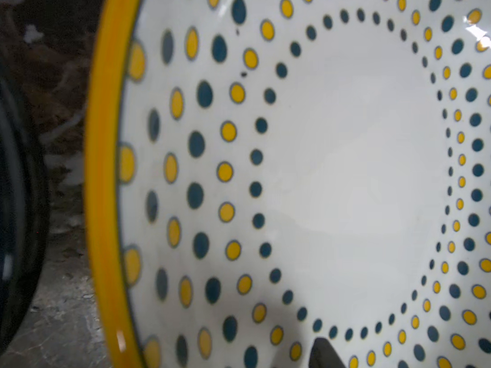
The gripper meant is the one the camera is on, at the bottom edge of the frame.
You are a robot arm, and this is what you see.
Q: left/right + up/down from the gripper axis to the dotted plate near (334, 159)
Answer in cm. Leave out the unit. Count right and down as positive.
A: (3.7, -4.1)
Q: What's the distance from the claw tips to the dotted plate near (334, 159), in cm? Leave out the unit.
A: 7.8
